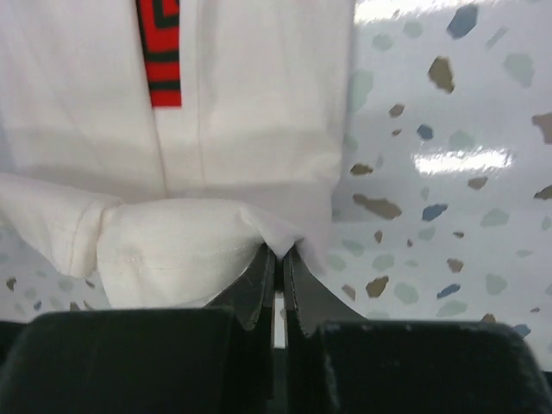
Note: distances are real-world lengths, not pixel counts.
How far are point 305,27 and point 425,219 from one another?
13.3cm

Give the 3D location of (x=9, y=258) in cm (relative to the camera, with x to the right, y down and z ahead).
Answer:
(-26.4, 4.4, 32.3)

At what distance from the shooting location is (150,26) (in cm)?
20.6

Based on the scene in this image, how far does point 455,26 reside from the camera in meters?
0.170

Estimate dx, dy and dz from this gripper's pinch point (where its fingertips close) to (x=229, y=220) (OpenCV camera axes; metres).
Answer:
(-0.023, -0.014, 0.010)

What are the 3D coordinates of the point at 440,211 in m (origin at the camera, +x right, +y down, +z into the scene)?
(0.096, 0.000, 0.207)

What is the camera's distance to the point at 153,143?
0.233 m

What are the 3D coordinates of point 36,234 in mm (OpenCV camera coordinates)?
(-150, 13, 204)

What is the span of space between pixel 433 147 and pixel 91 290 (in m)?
0.307

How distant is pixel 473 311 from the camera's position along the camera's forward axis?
225mm

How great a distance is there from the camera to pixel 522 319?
0.219m

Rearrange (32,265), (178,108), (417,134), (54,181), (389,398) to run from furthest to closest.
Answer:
(32,265) > (54,181) > (178,108) > (417,134) > (389,398)

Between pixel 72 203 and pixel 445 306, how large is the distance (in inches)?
9.66

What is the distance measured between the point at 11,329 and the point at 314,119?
39.9cm

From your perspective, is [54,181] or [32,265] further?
[32,265]

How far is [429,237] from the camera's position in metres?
0.215

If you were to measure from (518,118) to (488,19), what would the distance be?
0.053 m

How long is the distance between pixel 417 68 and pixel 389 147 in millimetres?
44

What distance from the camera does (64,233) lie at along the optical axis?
19.4 centimetres

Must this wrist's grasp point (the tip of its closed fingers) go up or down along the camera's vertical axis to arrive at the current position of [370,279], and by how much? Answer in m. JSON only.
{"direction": "down", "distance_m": 0.029}

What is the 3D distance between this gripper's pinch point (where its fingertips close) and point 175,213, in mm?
60

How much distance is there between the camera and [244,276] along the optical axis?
105 mm

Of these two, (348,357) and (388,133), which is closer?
(348,357)

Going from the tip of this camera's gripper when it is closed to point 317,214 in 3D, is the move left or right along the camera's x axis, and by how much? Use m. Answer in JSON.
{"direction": "right", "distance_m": 0.023}

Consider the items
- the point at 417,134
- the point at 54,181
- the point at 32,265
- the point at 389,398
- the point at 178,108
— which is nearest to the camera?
the point at 389,398

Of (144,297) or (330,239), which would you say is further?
(330,239)

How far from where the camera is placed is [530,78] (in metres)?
0.171
